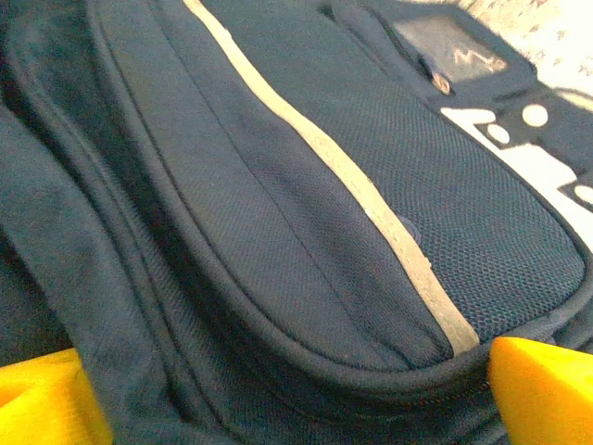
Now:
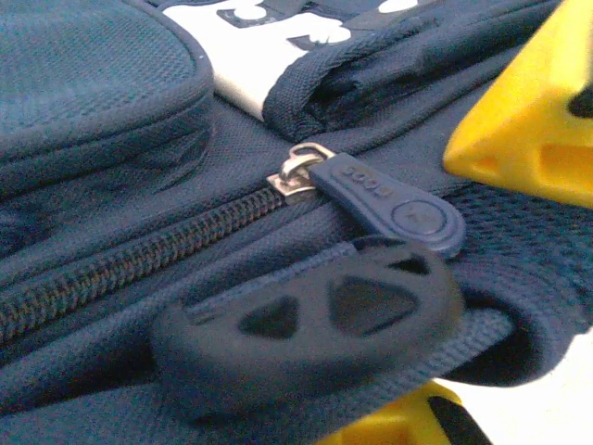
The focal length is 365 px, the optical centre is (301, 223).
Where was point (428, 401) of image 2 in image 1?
on the gripper
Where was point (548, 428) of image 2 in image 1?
out of view
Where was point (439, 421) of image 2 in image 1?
on the gripper
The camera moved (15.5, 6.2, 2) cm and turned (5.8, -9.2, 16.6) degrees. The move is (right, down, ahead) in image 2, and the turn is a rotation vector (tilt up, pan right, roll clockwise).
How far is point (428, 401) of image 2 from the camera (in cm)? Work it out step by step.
In image 1: it moves with the camera, so can't triangulate
Depth by eye ≈ 6.1 cm
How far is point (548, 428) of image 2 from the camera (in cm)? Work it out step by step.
In image 1: out of view, so can't triangulate
Depth by eye ≈ 16.8 cm
